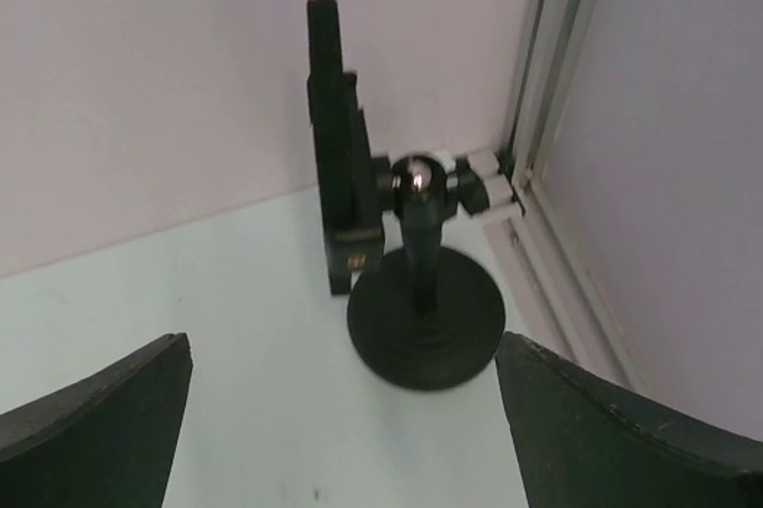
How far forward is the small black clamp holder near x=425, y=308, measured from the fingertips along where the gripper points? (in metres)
Still 0.157 m.
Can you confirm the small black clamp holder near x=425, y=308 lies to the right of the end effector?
yes
